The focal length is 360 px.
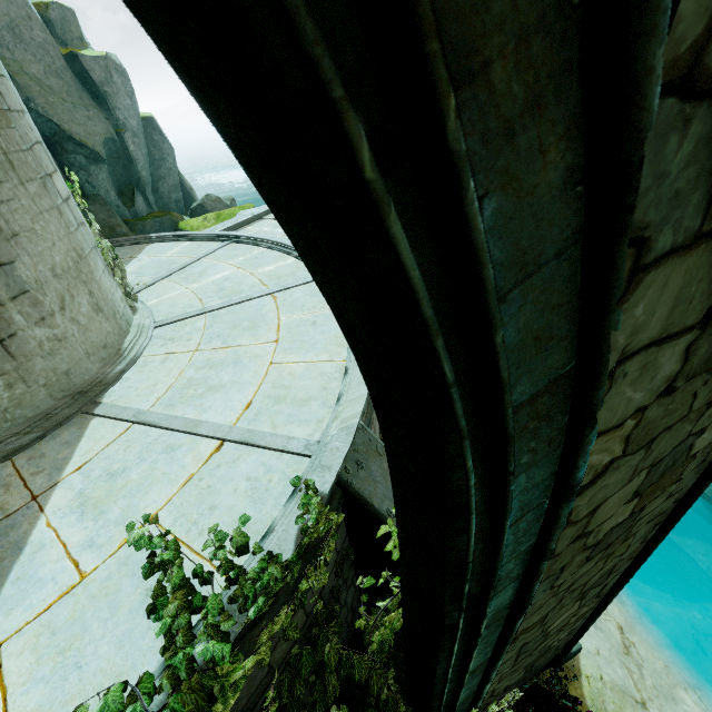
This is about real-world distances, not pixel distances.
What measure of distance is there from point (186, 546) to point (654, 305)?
13.2 feet

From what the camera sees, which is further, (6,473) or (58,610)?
(6,473)

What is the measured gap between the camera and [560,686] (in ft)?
15.2

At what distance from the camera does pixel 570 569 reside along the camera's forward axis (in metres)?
2.01

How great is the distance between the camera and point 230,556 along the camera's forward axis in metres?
3.33

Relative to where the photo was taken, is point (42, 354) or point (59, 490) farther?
point (42, 354)

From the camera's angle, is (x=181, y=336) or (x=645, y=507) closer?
(x=645, y=507)

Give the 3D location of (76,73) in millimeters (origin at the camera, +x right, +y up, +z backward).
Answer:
(-9118, 9191, -11602)

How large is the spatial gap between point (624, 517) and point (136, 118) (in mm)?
18346

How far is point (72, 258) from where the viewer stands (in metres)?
5.41

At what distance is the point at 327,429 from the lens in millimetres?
4426

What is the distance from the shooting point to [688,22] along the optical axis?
0.45 m

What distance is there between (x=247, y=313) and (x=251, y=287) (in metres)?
1.23

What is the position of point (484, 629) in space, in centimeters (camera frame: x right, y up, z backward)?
(74, -157, -205)

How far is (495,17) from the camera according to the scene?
398 mm

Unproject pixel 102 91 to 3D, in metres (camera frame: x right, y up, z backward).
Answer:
(-8.59, 8.97, -12.09)

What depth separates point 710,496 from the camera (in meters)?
13.8

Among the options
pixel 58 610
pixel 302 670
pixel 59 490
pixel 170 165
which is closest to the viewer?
pixel 58 610

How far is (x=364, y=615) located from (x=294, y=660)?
3.01 ft

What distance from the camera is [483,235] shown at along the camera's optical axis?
21.0 inches

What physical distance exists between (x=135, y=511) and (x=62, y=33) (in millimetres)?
16022

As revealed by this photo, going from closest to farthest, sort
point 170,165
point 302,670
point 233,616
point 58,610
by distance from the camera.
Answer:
point 233,616 → point 58,610 → point 302,670 → point 170,165

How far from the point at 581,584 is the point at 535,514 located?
1.77m
